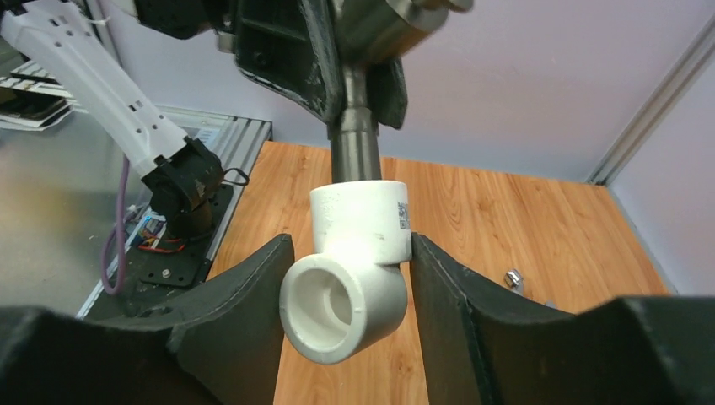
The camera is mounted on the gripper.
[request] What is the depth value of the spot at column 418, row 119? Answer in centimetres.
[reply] 72.9
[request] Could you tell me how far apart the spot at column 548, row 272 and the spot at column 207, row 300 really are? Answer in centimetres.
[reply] 60.2
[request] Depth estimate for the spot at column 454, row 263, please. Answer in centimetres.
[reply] 10.9
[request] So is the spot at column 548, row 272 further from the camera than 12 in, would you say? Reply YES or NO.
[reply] YES
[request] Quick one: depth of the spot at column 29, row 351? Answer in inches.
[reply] 1.4
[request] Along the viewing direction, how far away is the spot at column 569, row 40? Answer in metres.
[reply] 0.606
